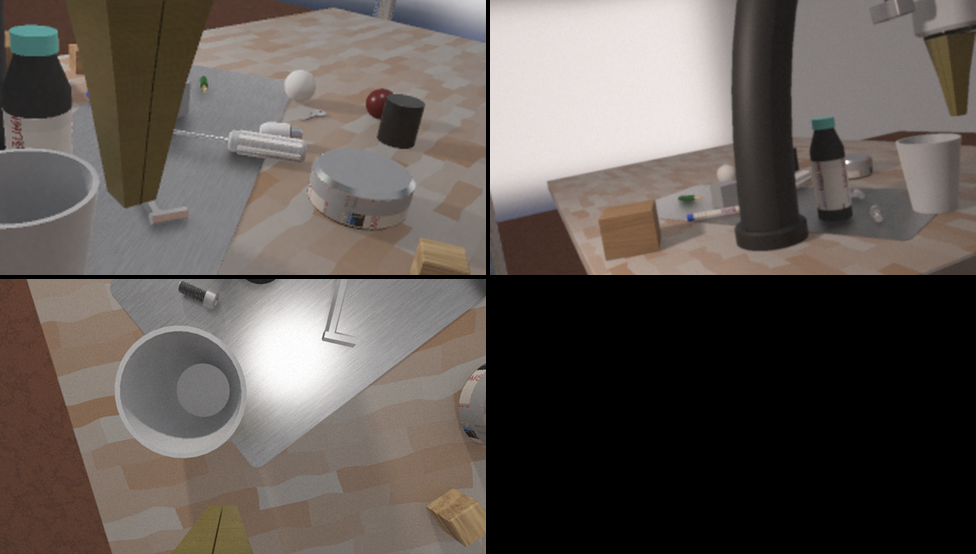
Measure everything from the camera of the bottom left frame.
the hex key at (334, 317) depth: 22.6 cm.
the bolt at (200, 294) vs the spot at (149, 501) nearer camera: The bolt at (200, 294).
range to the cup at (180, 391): 23.8 cm.
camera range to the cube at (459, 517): 22.5 cm.
